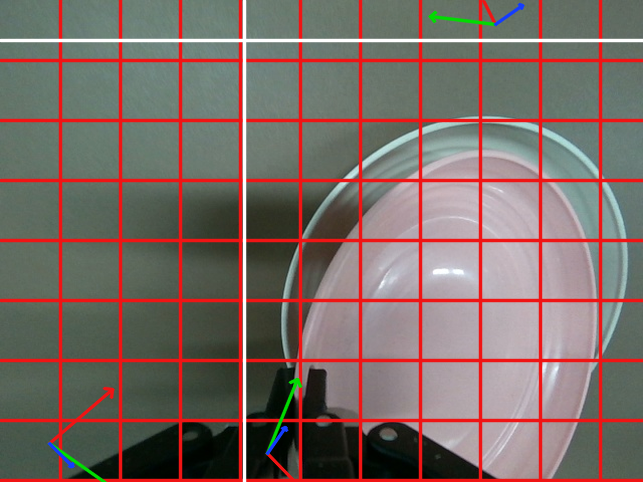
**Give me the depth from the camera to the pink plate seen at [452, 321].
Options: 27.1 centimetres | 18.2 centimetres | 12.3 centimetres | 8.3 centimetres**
18.2 centimetres

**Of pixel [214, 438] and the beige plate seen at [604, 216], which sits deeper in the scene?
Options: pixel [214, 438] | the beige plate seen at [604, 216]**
the beige plate seen at [604, 216]

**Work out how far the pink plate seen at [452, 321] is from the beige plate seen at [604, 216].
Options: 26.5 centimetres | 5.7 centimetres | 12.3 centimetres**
12.3 centimetres

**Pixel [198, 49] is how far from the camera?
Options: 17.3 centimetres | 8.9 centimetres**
17.3 centimetres

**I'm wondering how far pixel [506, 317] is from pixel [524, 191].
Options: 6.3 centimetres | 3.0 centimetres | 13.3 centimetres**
6.3 centimetres

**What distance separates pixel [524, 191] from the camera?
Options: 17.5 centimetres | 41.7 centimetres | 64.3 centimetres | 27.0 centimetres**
17.5 centimetres

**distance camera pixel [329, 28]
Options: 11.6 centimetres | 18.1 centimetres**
18.1 centimetres

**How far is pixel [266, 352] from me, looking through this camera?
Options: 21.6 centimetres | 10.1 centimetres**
21.6 centimetres

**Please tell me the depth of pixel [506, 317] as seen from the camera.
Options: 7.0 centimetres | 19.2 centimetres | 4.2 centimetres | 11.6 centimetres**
19.2 centimetres

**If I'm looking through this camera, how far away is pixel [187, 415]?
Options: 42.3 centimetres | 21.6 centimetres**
21.6 centimetres

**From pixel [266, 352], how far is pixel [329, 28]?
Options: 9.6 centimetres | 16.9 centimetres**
16.9 centimetres

